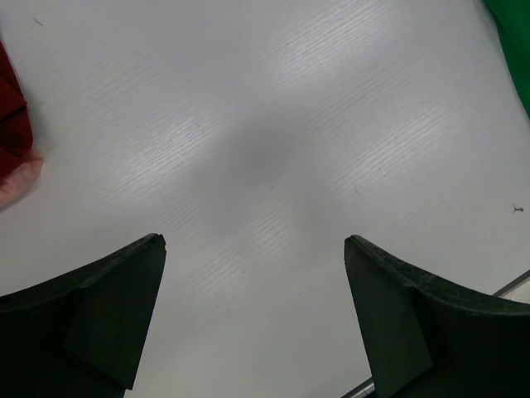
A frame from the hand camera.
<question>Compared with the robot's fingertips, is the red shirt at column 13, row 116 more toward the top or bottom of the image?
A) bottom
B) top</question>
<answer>B</answer>
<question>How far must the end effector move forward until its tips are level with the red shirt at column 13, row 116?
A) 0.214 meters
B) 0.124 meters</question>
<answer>B</answer>
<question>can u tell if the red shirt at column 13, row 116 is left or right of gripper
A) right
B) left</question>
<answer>B</answer>
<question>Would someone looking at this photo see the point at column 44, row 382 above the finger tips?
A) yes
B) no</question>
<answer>B</answer>
